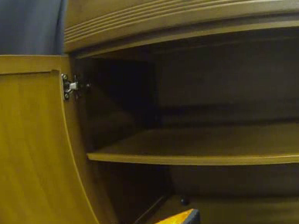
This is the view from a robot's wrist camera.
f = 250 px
Distance of the spot at pixel (276,91) from the lens (millimeters)?
=> ~628mm.
Let me know the depth of the spot at pixel (256,20). (Unit: millimeters)
=> ~305mm.
Which of these is closer to the viewer: the spot at pixel (270,25) or the spot at pixel (74,29)?
=> The spot at pixel (270,25).
What depth would a depth sensor at the camera report for the spot at pixel (111,70) (millimeters)?
=> ~651mm.
Compute the depth of the spot at pixel (60,105) in camera coordinates. (Unit: millimeters)
=> ~506mm.
Tell me the distance between the camera and the spot at pixel (169,135). (Unit: millimeters)
=> ~633mm.
